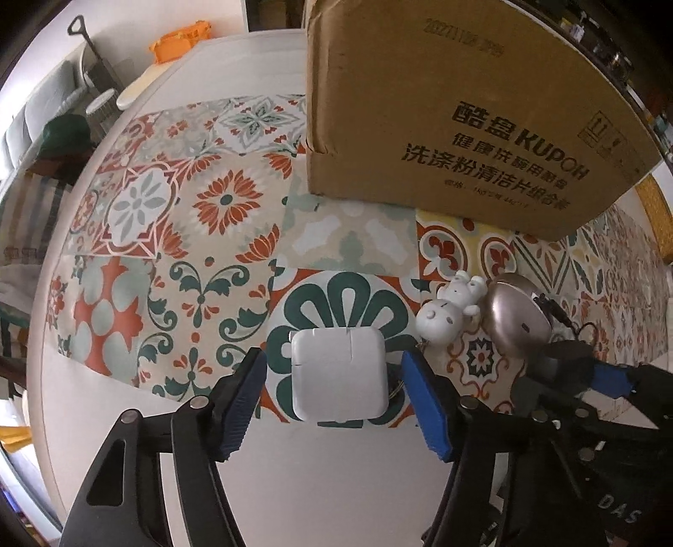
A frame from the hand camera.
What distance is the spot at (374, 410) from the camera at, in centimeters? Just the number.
10.6
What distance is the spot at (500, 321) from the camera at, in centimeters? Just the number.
13.3
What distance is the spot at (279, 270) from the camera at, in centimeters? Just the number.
15.8
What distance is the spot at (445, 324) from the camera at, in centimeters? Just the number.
12.7
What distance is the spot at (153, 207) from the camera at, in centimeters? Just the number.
16.7
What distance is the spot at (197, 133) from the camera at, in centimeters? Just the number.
19.5
